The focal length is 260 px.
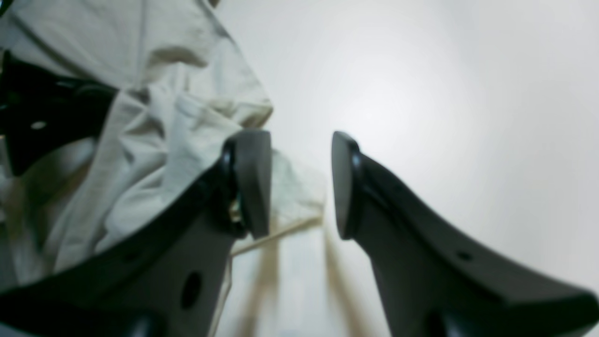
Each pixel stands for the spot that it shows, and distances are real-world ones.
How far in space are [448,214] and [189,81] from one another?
0.208m

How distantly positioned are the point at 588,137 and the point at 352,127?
0.134 m

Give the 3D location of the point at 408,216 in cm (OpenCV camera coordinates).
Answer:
(2.9, 1.3, 6.9)

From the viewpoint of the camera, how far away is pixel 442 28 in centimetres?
17.3

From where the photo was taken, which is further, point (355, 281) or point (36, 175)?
point (36, 175)

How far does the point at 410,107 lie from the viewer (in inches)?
6.58

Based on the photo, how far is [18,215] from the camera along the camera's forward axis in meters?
0.225

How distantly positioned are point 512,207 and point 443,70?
0.305ft

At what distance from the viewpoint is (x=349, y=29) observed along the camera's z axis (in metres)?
0.186

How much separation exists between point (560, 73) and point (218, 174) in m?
0.207

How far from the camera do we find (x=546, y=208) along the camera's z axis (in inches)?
5.58

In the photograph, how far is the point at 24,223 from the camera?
222 mm

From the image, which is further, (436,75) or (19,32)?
(19,32)

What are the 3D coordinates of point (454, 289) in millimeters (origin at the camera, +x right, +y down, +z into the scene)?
(31, 24, 52)

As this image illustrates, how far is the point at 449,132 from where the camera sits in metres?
0.160

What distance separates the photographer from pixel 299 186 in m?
0.168

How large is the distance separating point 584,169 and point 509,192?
0.042 m

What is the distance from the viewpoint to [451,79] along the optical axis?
16.5 cm

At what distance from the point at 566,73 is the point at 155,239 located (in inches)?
9.05

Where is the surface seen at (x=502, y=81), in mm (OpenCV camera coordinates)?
(127, -55, 159)

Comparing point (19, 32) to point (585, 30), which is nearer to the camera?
point (585, 30)
